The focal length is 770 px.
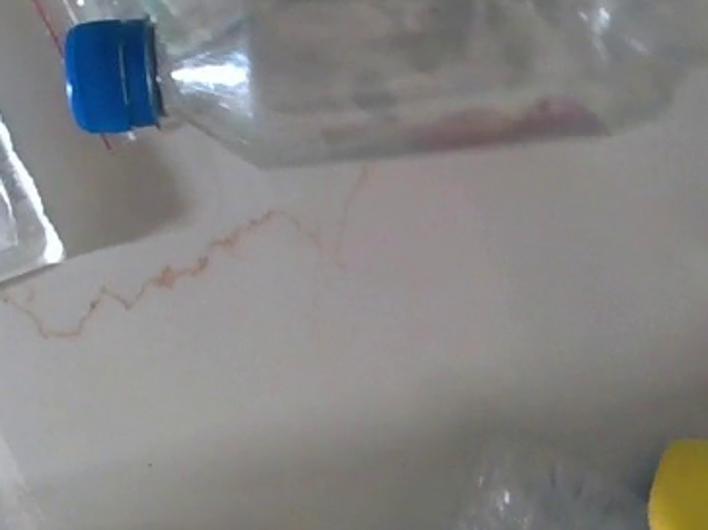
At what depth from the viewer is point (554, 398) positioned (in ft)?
0.93

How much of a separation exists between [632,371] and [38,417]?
0.673 feet

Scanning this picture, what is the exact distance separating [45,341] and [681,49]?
22.9 centimetres

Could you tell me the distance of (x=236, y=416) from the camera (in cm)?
26.2

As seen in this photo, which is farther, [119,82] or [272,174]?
[272,174]

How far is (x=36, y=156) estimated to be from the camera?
22.4 centimetres

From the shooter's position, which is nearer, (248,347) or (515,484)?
(248,347)

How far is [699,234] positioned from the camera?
0.913 feet

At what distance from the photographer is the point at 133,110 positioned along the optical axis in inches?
7.72

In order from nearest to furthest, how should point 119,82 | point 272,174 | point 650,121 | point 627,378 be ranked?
1. point 119,82
2. point 272,174
3. point 650,121
4. point 627,378

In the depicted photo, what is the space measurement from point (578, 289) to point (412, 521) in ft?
0.33

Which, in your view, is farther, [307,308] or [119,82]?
[307,308]

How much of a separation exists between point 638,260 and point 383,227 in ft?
0.29

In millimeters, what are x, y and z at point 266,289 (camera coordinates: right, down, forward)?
(-29, 8, 253)

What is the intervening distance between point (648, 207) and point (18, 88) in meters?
0.21

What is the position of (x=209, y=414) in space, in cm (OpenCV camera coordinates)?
(-4.9, 5.0, 26.0)

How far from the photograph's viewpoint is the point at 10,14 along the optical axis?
0.21 metres

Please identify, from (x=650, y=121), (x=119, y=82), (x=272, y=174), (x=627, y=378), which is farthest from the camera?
(x=627, y=378)

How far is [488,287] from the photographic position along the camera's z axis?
0.27m

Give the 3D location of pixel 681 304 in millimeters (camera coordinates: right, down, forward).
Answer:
(112, 13, 284)

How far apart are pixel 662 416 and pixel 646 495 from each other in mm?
29

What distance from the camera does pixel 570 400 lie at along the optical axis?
0.28m

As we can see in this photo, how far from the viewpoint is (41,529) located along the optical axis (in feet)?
0.85
